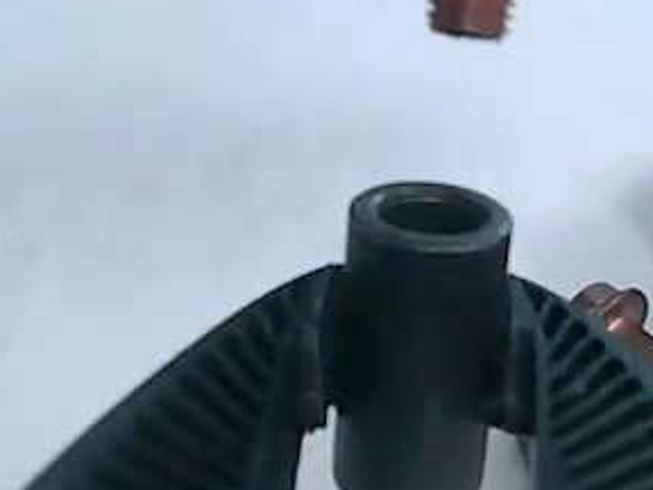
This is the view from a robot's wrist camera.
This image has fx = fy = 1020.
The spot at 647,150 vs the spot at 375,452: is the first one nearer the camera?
no
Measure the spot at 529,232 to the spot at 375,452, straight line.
12.9cm
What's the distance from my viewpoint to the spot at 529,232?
24.5cm
